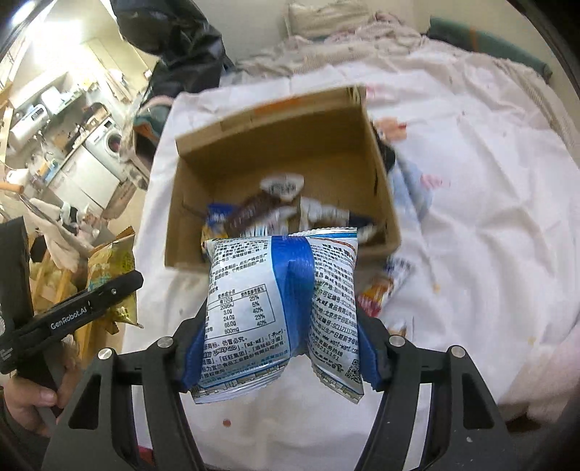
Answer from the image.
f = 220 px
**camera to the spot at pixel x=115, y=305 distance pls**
It's about 0.150 metres away.

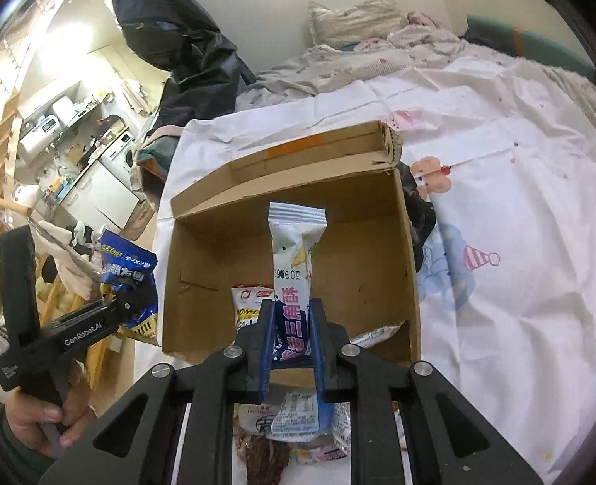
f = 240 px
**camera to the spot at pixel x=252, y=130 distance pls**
It's about 0.613 metres away.

